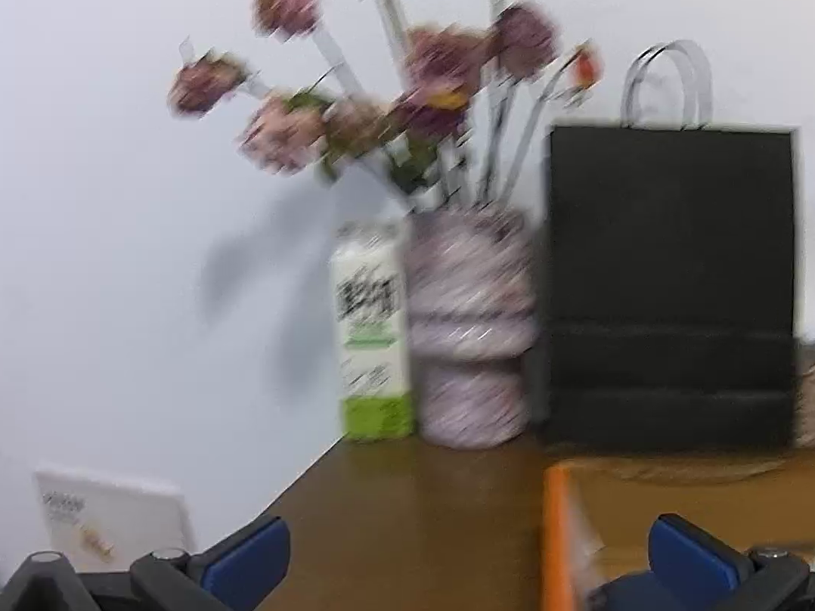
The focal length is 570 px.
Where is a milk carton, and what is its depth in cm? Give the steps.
Position in the image: (367, 271)
Endpoints: (363, 224), (380, 438)
Size in the image = sqrt((380 - 363)^2 + (438 - 224)^2) = 215 px
Real size: about 23.7 cm
Distance = focal length * real size / size in the image = 570 * 23.7 / 215 = 62.8 cm
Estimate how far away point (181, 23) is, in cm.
63.8
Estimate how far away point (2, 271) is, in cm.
80.4
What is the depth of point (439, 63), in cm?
40.7
